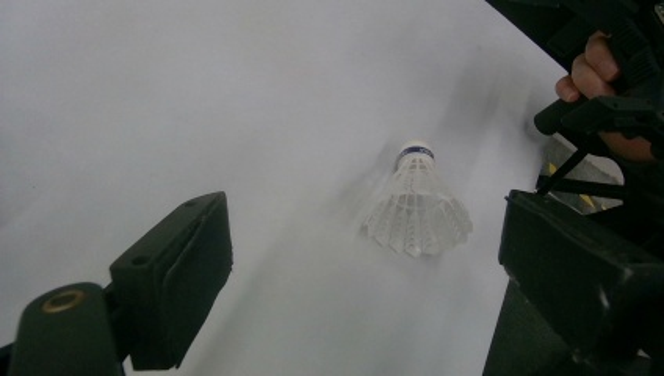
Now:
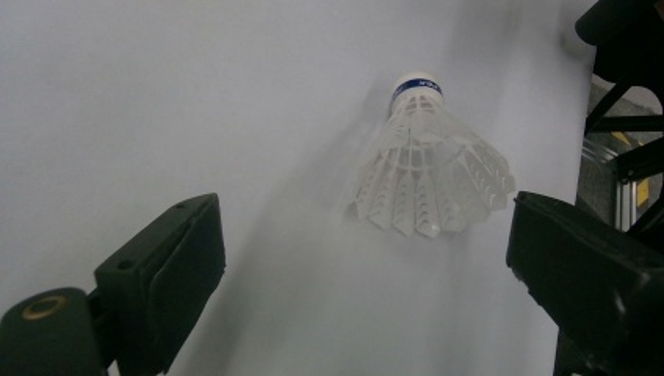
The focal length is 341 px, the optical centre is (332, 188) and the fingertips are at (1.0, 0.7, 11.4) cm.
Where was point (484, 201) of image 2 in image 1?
[453, 236]
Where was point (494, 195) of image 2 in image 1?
[459, 233]
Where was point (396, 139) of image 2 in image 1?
[401, 189]
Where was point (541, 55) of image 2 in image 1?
[508, 134]
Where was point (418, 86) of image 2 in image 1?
[419, 152]
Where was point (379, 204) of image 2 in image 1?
[382, 228]
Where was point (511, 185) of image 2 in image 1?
[470, 228]
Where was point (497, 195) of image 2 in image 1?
[461, 233]
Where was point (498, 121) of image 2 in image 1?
[471, 180]
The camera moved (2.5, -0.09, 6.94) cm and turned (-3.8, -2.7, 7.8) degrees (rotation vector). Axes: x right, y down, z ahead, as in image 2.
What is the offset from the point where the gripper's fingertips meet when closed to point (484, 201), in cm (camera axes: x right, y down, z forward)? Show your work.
Match in image 1: (453, 236)
Lens distortion: small, but the point shifts too little to triangulate reliably
Depth ≈ 14.8 cm
Right of the camera = (x - centre x) × depth / focal length = (484 - 332) × 14.8 / 341 = 6.6 cm
Down from the camera = (y - centre y) × depth / focal length = (201 - 188) × 14.8 / 341 = 0.6 cm
From the fingertips = (right, down, depth) - fingertips = (6.6, 0.6, 14.8) - (1.0, 0.7, 11.4) = (5.6, -0.1, 3.4) cm
If I closed now, would that point be between the fingertips? no
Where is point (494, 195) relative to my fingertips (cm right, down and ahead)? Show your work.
Match in image 1: (459, 233)
Lens distortion: small, but the point shifts too little to triangulate reliably
Depth ≈ 14.3 cm
Right of the camera = (x - centre x) × depth / focal length = (494 - 332) × 14.3 / 341 = 6.8 cm
Down from the camera = (y - centre y) × depth / focal length = (195 - 188) × 14.3 / 341 = 0.3 cm
From the fingertips = (right, down, depth) - fingertips = (6.8, 0.3, 14.3) - (1.0, 0.7, 11.4) = (5.8, -0.4, 2.9) cm
If I closed now, would that point be between the fingertips? no
